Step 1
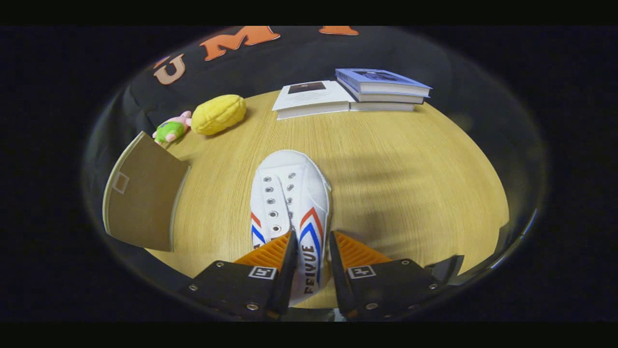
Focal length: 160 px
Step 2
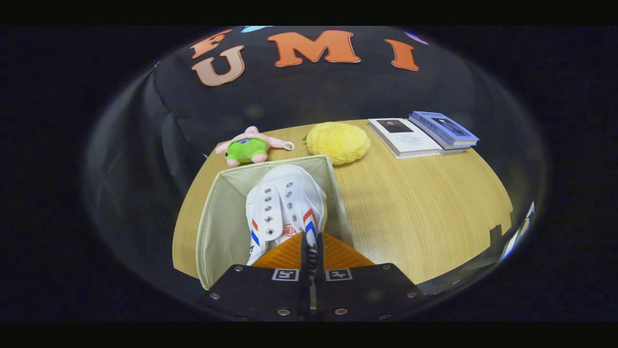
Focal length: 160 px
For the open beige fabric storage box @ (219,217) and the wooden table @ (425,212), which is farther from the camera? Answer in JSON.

{"answer": "wooden table"}

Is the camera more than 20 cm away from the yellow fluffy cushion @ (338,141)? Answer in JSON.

{"answer": true}

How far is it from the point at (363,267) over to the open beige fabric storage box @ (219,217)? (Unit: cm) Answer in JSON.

{"answer_cm": 23.9}

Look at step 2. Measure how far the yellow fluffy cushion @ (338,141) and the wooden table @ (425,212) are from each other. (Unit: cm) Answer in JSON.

{"answer_cm": 28.0}

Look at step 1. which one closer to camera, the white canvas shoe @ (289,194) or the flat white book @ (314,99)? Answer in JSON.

{"answer": "white canvas shoe"}

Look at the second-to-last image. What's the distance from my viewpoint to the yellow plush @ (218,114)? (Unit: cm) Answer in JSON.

{"answer_cm": 28.4}

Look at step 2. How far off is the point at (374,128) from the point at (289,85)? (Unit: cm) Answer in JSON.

{"answer_cm": 40.1}

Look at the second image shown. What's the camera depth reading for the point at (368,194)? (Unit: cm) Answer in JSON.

{"answer_cm": 34.5}

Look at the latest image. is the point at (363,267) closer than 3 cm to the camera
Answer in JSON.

{"answer": false}

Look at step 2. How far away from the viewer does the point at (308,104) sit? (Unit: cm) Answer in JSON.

{"answer_cm": 62.7}

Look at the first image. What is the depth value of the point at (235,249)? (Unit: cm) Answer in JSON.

{"answer_cm": 17.5}

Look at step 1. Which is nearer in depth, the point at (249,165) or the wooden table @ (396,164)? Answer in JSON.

{"answer": "wooden table @ (396,164)"}

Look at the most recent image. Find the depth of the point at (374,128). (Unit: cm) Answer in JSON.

{"answer_cm": 52.7}

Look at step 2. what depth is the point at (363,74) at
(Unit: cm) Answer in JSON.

{"answer_cm": 49.4}

